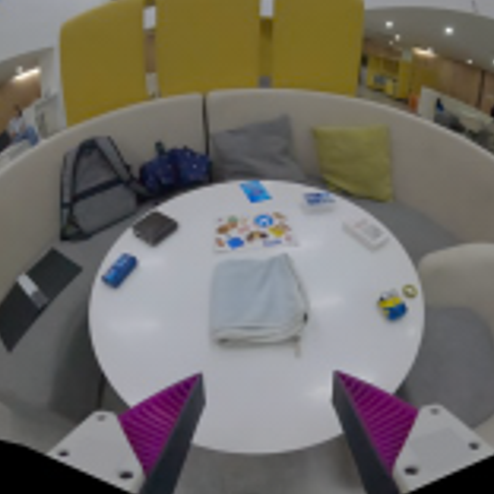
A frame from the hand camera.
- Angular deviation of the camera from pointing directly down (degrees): 48
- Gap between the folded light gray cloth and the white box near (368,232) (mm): 231
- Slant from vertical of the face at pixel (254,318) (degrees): 88
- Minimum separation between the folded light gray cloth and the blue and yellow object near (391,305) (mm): 169
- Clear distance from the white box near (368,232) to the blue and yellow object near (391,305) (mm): 161
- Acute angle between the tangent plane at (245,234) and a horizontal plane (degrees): 1
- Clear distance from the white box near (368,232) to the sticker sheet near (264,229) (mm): 145
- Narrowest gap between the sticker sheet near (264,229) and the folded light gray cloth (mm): 69
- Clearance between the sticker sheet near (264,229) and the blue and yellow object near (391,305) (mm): 266
